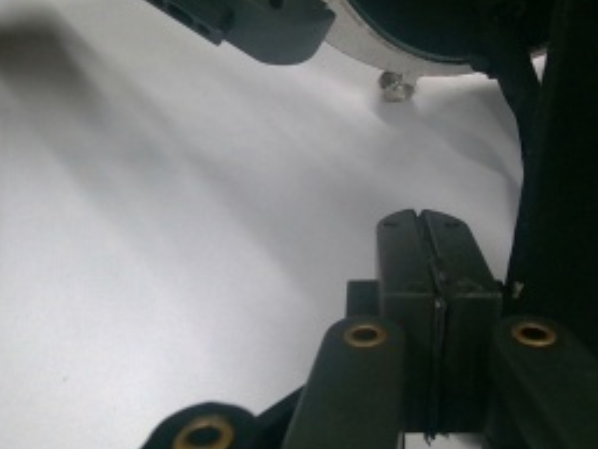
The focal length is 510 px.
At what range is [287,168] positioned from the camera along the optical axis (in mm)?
155

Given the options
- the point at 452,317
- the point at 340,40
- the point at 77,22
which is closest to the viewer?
the point at 452,317

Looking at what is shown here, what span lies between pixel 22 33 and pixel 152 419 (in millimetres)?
164

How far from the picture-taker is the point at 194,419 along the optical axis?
5.6cm

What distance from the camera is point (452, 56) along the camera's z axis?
12.0cm

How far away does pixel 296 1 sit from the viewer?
0.098 metres

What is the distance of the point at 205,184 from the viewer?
6.16 inches

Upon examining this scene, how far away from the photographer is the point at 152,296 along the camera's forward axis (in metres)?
0.139

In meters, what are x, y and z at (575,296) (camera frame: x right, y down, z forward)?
(0.044, 0.011, 0.074)

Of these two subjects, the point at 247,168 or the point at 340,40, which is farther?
the point at 247,168

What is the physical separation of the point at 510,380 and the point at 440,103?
11.9 centimetres

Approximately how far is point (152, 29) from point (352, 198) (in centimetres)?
11.2

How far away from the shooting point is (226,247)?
0.143 meters

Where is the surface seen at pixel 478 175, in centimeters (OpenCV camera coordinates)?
(5.2, -1.4, 14.2)

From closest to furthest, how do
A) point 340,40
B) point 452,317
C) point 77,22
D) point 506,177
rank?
point 452,317 < point 340,40 < point 506,177 < point 77,22

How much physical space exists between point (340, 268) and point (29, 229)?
3.61 inches

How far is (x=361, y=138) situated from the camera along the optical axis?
0.157 meters

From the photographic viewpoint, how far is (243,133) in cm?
16.5

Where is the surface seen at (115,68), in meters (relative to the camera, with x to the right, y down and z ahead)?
(-0.064, -0.056, 0.192)

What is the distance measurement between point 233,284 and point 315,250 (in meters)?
0.023

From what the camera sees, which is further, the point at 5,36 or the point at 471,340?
the point at 5,36

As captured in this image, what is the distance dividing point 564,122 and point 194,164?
0.110 meters

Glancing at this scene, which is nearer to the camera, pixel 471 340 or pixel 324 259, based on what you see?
pixel 471 340
